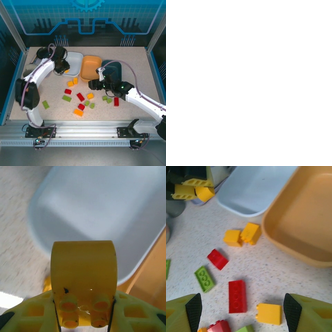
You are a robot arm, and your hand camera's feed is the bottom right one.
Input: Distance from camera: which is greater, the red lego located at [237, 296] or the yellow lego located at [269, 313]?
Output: red lego
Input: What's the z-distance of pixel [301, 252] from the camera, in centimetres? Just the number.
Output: 28
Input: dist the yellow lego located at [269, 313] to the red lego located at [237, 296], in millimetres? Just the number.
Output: 72
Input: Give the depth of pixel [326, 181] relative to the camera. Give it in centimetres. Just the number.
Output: 33
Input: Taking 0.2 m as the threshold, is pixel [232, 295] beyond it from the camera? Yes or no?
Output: yes
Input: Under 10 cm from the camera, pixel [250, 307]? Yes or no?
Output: no
